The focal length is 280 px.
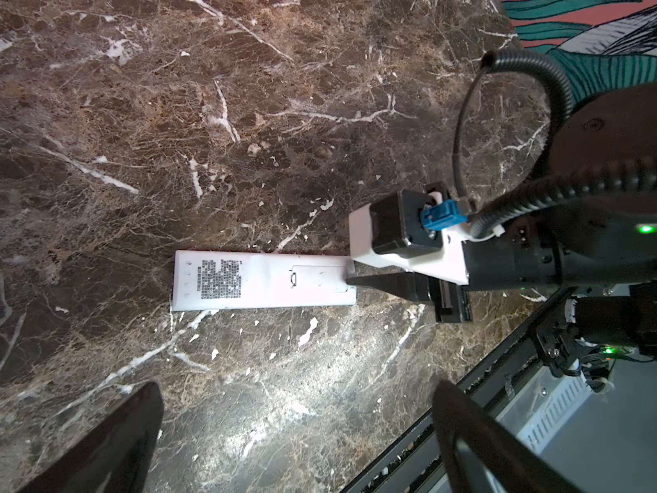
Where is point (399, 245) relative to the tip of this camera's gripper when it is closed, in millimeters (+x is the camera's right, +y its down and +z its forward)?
(49, -49, 59)

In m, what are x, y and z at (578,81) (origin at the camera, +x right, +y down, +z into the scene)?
(0.490, -0.306, 0.605)

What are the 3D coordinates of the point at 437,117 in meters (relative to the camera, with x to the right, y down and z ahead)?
(0.163, -0.184, 0.439)

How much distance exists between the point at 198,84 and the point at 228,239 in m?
0.16

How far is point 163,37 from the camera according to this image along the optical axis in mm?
272

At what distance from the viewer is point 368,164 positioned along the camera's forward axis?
36.4 centimetres

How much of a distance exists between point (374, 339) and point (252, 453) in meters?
0.16

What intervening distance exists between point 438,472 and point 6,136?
20.31 inches

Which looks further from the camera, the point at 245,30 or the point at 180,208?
the point at 245,30

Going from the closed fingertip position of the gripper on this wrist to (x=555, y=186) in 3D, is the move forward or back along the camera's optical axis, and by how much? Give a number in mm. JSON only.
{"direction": "forward", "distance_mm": 24}

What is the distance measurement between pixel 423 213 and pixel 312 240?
6.63 inches

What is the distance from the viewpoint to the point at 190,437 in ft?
0.74

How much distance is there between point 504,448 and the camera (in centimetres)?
7.2

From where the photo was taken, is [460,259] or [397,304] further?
[397,304]

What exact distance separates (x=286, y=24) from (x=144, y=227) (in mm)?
299

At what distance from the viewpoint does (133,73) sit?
252 mm

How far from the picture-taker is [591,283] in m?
0.20

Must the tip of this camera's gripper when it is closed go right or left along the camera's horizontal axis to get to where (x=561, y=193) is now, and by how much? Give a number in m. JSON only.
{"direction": "right", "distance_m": 0.102}

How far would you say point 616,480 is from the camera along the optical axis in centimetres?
45.0

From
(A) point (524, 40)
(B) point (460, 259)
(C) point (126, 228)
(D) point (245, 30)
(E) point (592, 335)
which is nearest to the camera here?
(B) point (460, 259)

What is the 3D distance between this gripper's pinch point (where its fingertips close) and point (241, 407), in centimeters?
19.0

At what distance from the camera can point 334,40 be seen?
377 millimetres

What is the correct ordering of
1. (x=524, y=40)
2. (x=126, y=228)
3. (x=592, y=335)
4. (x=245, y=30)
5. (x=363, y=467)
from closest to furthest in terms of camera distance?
(x=126, y=228) < (x=363, y=467) < (x=245, y=30) < (x=592, y=335) < (x=524, y=40)

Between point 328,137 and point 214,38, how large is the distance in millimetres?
168

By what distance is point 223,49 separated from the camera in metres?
0.30

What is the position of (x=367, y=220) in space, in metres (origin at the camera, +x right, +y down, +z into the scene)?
(0.022, -0.016, 0.172)

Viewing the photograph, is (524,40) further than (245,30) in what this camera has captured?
Yes
